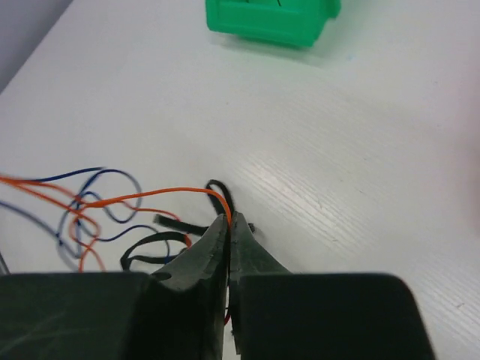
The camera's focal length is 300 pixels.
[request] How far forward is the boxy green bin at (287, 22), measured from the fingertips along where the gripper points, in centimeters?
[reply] 19.6 cm
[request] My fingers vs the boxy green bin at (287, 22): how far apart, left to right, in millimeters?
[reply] right by 47 mm
